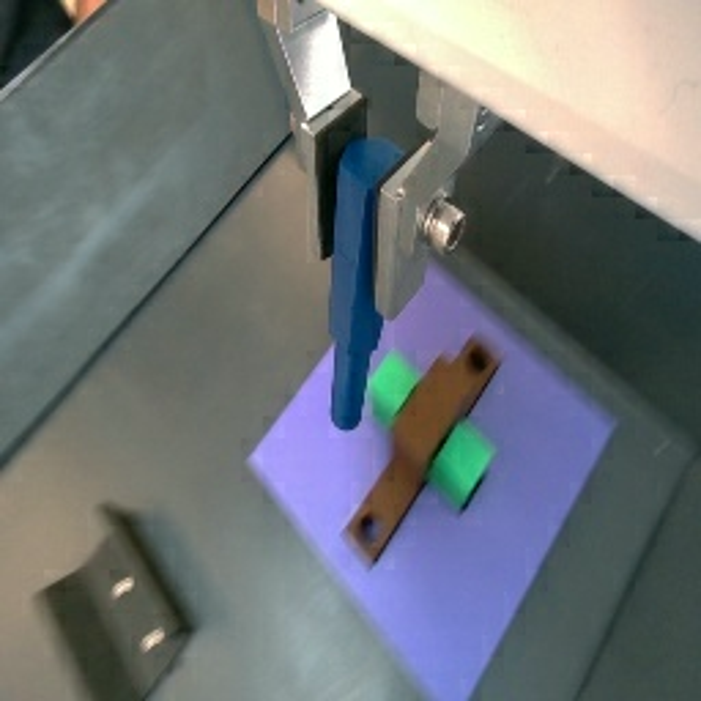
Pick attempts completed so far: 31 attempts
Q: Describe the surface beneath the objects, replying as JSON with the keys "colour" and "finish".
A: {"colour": "dark grey", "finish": "smooth"}
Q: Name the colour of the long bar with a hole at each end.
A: Brown
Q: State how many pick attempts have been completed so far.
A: So far, 31 pick attempts have been completed.
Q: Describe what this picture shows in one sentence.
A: A metal gripper holds a blue peg-like object above a purple square on which a brown bar with holes lies across a green piece.
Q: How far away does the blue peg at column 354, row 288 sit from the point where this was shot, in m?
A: 0.143 m
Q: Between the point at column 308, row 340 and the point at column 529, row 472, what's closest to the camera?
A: the point at column 529, row 472
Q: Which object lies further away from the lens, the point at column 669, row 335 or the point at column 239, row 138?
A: the point at column 239, row 138
